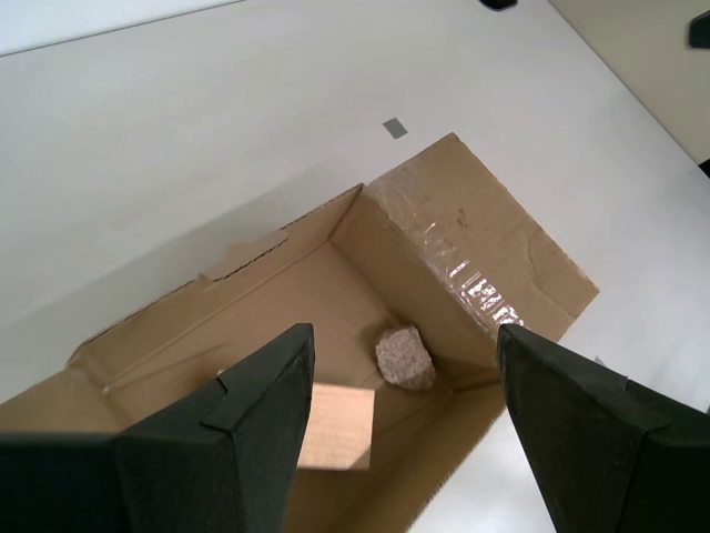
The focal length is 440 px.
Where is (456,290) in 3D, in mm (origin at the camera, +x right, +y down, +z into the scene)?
(65, 13, 312)

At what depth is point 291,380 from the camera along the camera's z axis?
0.084 m

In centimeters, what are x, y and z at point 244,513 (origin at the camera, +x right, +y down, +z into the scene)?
(-1.7, 3.5, 6.4)

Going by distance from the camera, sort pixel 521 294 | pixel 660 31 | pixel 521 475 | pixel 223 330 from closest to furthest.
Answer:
pixel 521 294 → pixel 223 330 → pixel 521 475 → pixel 660 31

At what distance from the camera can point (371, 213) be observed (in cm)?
34.3

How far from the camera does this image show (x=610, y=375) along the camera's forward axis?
0.076 m

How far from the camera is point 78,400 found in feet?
0.709

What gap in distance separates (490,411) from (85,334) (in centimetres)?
29.6

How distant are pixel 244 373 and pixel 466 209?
10.09 inches

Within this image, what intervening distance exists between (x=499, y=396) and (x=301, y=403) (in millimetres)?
260

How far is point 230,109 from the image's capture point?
0.447 metres

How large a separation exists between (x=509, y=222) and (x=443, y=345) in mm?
123

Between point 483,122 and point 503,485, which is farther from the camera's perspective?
point 483,122

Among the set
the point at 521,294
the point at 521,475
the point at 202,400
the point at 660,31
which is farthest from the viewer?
the point at 660,31

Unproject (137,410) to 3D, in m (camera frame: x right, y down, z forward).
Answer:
(-0.164, 0.099, 0.316)

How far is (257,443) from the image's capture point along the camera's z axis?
0.223 ft

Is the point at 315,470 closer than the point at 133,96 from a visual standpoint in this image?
Yes

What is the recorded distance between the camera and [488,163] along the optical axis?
559 mm

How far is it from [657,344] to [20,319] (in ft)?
2.123

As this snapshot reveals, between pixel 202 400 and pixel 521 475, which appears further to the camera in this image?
pixel 521 475

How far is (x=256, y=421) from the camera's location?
6.7cm

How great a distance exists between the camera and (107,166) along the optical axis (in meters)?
0.374

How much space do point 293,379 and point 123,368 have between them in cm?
27.6
